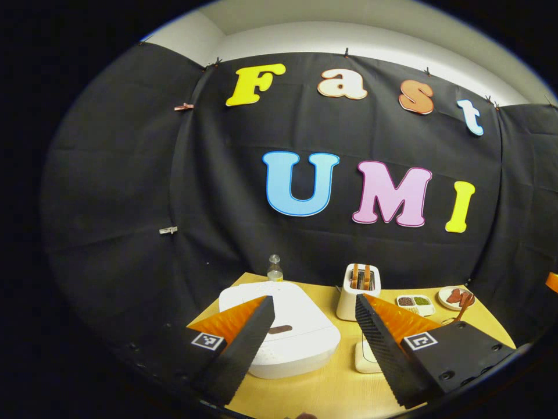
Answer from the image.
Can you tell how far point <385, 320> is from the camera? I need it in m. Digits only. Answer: 0.08
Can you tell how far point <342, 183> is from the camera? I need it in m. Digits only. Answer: 0.72
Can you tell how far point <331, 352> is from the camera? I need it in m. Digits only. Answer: 0.24
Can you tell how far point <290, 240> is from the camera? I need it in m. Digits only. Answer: 0.80
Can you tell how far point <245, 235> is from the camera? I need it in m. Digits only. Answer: 0.84
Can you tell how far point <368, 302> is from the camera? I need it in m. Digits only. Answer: 0.11
